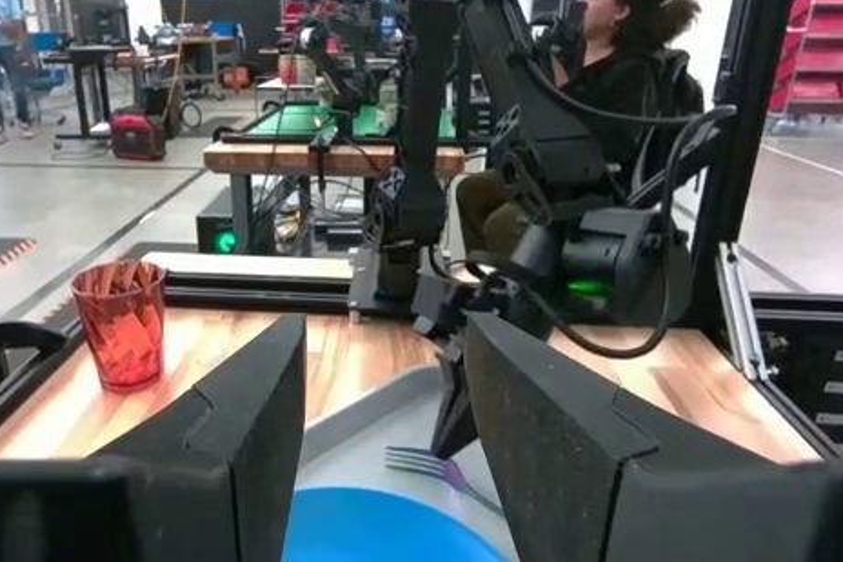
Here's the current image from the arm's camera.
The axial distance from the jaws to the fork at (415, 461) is thirty-one centimetres.
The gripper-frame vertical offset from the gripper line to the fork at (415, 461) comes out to twenty-nine centimetres down.
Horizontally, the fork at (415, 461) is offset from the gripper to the right.
